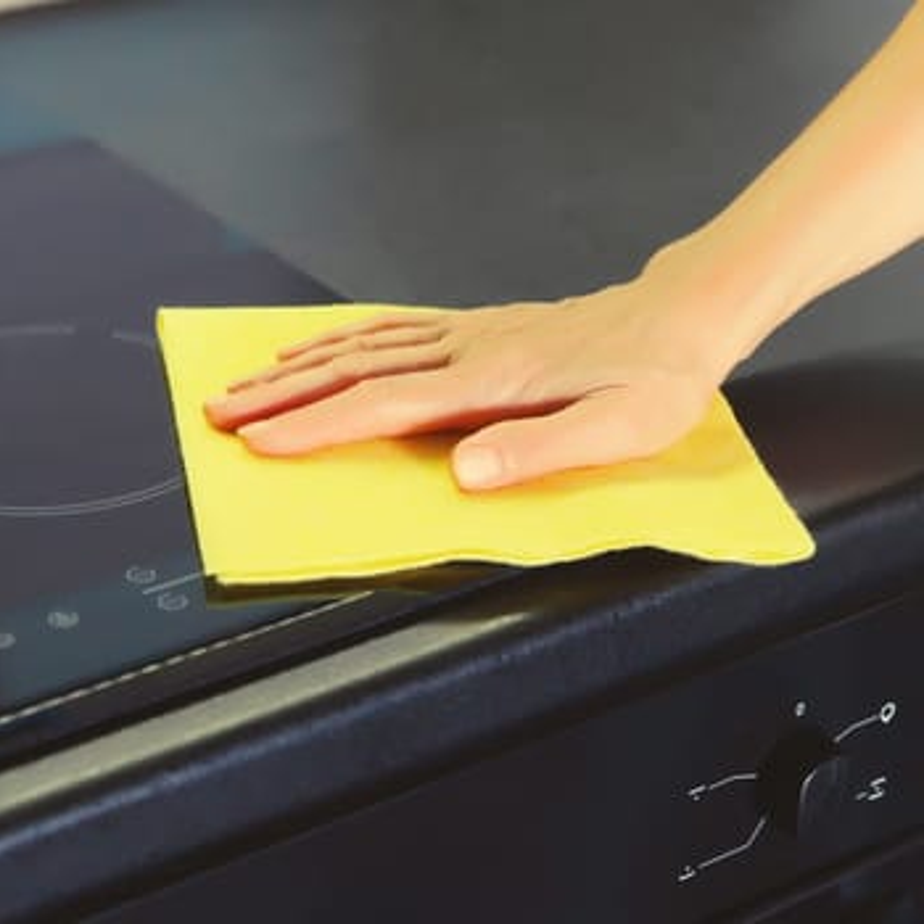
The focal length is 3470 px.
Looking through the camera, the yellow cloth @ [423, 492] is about 1.176 m away.
